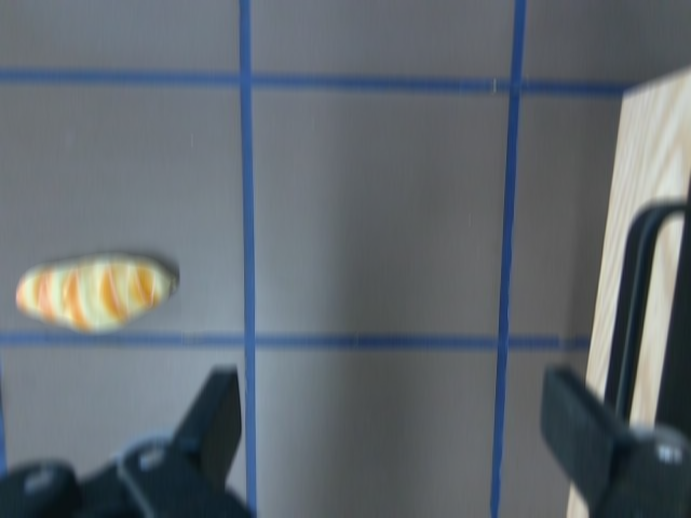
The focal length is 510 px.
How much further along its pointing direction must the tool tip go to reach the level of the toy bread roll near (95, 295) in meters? The approach depth from the fingertips to the toy bread roll near (95, 295) is about 0.254 meters.
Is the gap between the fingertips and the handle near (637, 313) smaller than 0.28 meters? yep
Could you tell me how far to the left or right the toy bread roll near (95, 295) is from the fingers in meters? The sideways correction needed to align the end effector with the toy bread roll near (95, 295) is 0.234 meters left.
